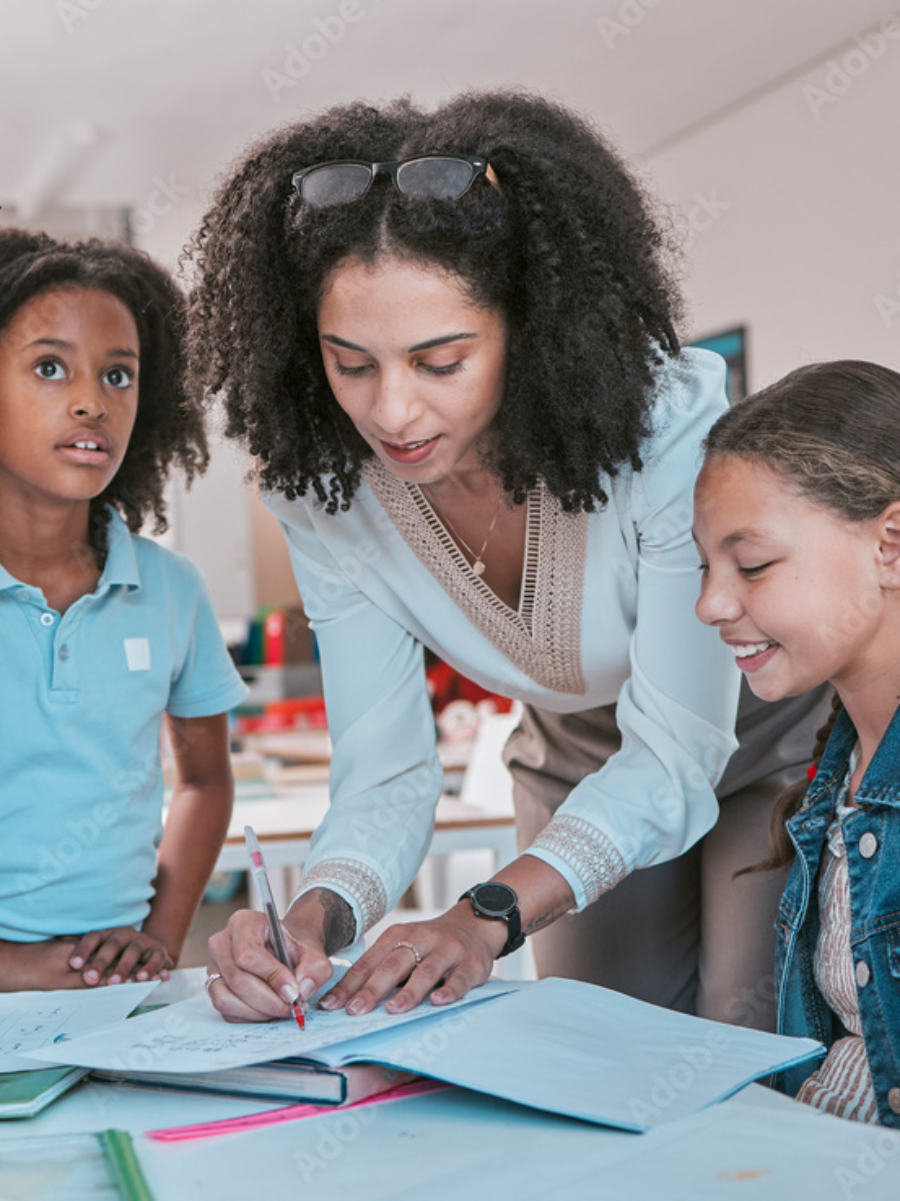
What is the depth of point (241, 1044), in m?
0.969
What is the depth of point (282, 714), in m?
4.363
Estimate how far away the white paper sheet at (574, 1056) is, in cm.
92.4
